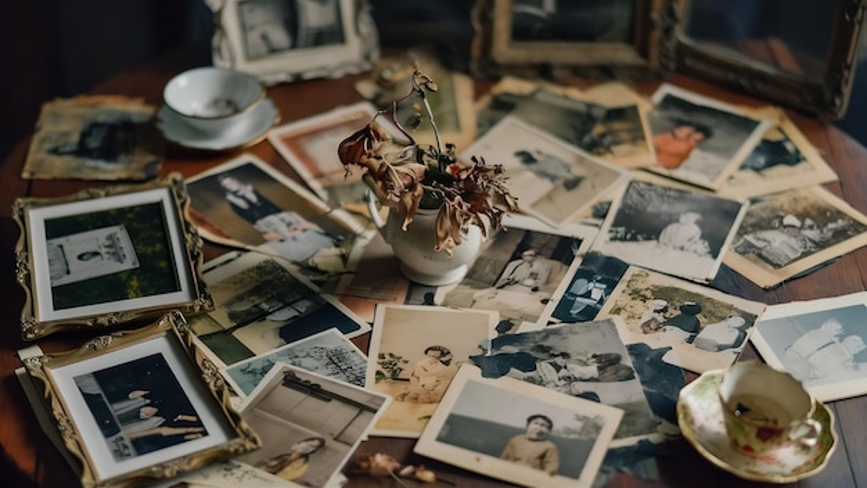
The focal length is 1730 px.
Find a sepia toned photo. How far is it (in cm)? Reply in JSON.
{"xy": [682, 319], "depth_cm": 157.4}
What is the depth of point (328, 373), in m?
1.522
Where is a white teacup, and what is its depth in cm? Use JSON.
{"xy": [212, 97], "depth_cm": 183.6}
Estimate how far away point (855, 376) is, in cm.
151.6
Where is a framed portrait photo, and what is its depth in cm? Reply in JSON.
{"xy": [108, 257], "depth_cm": 163.2}
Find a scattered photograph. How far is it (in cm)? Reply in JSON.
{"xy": [265, 308], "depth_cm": 159.6}
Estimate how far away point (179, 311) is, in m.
1.573
